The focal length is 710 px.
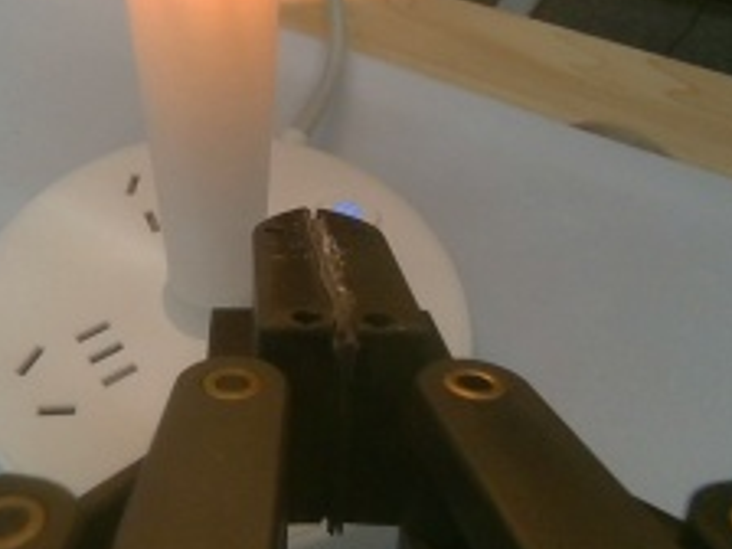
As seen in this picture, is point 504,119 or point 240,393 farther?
point 504,119

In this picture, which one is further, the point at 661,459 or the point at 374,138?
the point at 374,138

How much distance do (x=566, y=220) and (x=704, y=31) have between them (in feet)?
5.484

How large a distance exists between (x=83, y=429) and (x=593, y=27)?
1689 mm

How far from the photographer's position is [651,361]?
206mm

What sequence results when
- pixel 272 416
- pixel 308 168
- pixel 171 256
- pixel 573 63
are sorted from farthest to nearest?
1. pixel 573 63
2. pixel 308 168
3. pixel 171 256
4. pixel 272 416

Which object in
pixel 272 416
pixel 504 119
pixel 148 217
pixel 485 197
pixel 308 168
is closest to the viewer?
pixel 272 416

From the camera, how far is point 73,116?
0.764ft

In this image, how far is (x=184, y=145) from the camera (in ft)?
0.365

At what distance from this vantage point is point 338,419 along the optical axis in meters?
0.078

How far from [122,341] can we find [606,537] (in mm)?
115

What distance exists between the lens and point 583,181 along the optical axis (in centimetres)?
24.8

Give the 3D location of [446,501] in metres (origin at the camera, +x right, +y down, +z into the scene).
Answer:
(0.007, 0.020, 0.066)

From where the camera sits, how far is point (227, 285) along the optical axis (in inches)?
5.43

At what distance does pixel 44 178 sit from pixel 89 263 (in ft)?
0.236

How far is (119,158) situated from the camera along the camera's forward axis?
0.594ft

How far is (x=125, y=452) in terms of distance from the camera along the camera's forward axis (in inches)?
5.25

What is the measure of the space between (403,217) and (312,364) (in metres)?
0.110

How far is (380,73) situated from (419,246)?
116 millimetres

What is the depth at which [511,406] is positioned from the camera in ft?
0.232

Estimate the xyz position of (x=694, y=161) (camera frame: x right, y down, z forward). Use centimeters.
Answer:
(12.5, -4.4, 29.8)

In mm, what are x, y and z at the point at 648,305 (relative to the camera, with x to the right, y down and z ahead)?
(78, 8, 218)

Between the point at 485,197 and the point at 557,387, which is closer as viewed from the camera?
the point at 557,387
